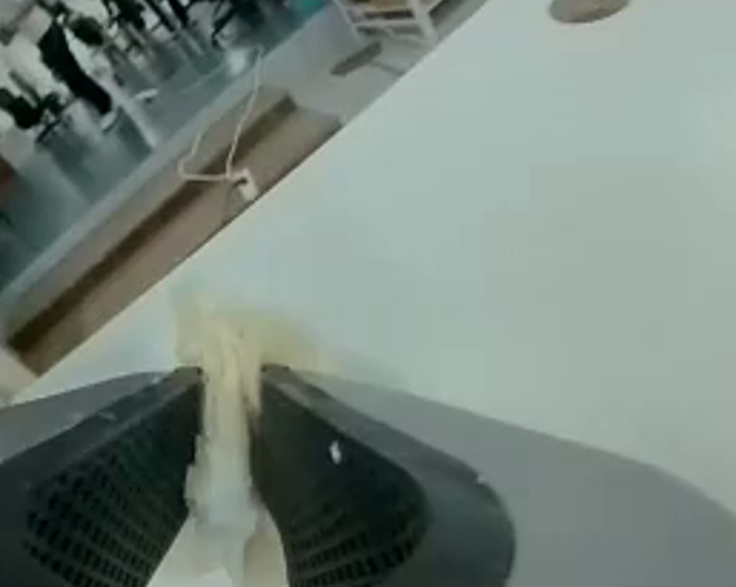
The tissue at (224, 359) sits 0.115 m from the camera.
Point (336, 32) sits 2.228 m from the camera.
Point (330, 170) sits 0.288 m from the camera.
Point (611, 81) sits 0.217 m from the camera.
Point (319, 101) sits 2.046 m from the camera.
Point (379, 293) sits 0.215 m from the camera.
